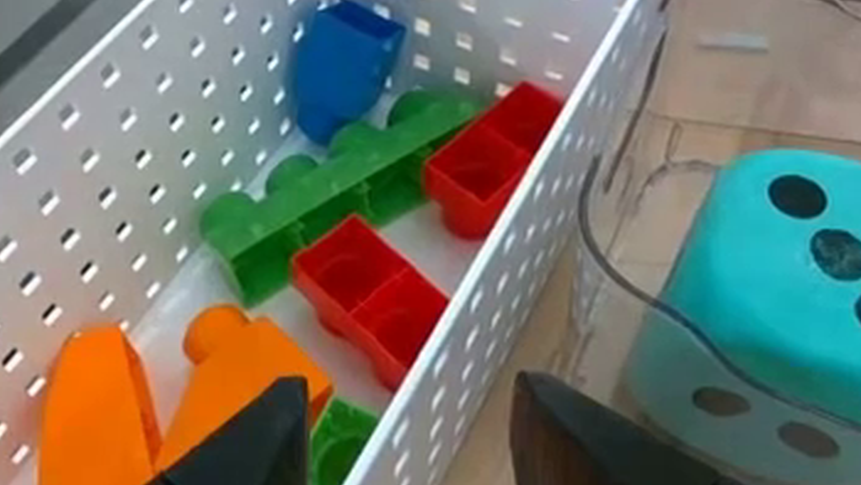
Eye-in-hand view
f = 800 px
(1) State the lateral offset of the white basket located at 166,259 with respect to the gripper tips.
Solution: left: 8.3 cm
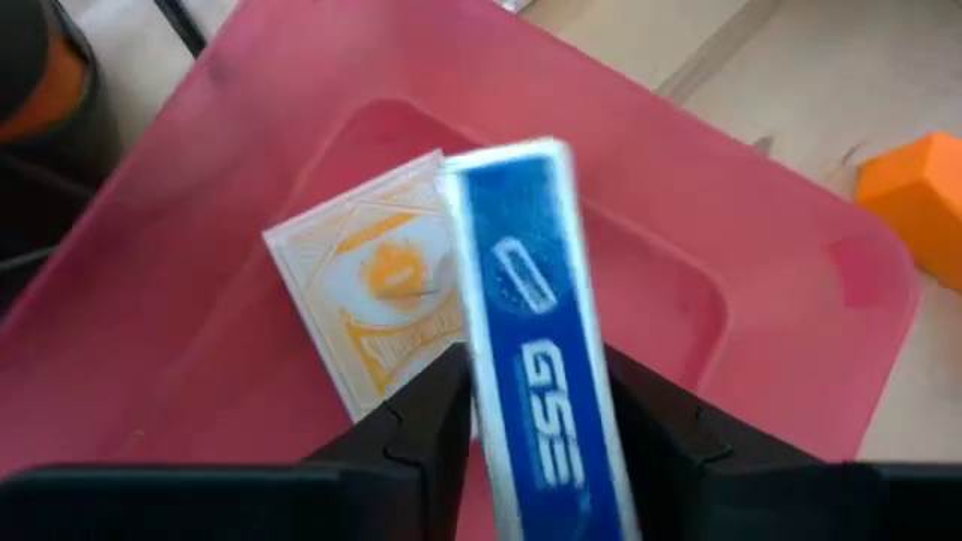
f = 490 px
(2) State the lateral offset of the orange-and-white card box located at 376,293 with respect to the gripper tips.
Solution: left: 4.5 cm
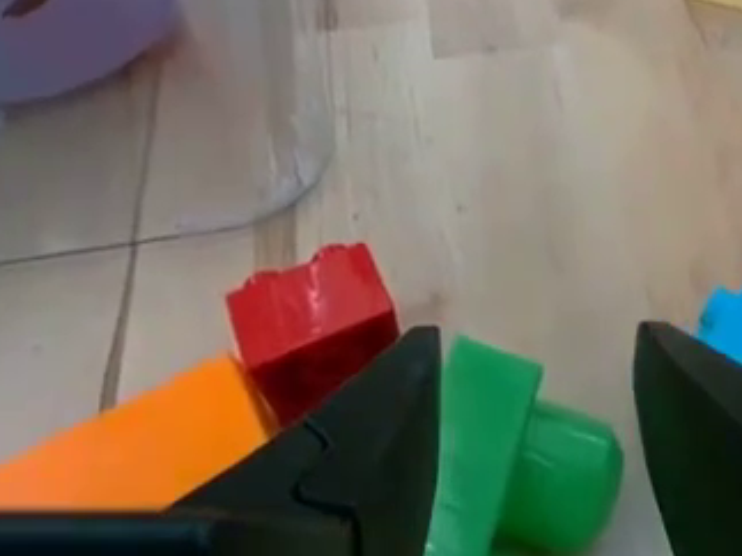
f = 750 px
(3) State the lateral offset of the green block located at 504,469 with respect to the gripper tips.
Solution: left: 0.5 cm
